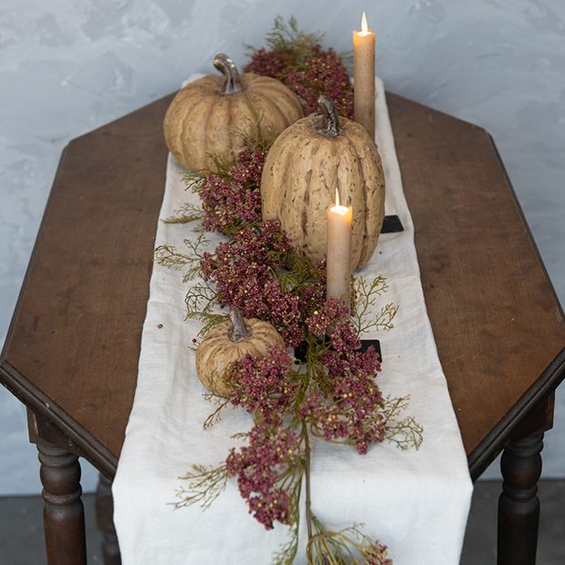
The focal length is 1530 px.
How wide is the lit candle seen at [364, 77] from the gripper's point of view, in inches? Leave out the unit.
1.2
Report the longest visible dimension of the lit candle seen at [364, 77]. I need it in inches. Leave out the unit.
7.8
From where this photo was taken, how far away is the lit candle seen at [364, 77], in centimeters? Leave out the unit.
239.0
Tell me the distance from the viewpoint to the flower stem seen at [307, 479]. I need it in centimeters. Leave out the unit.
185.3
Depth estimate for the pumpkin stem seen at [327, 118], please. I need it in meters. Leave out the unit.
2.150
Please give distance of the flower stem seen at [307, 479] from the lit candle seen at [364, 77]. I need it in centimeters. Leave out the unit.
78.2
